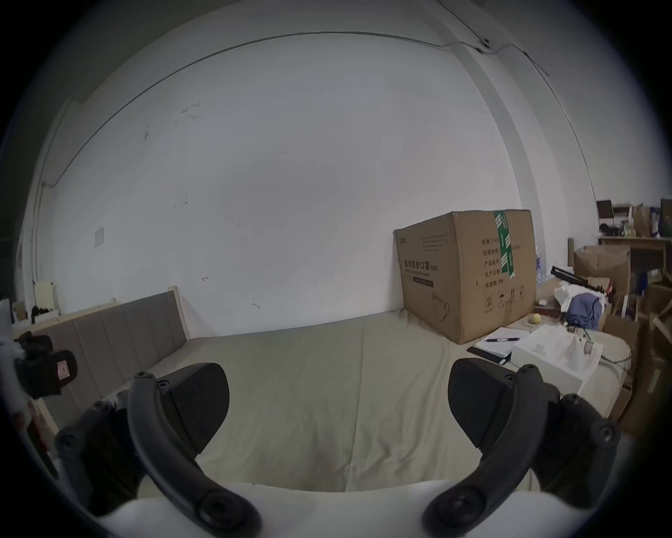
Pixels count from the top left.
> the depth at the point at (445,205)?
roughly 1203 millimeters
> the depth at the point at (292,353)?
roughly 820 millimeters
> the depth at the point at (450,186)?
roughly 1194 millimeters
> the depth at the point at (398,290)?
roughly 1231 millimeters
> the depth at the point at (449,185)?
roughly 1193 millimeters
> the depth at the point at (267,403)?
roughly 484 millimeters
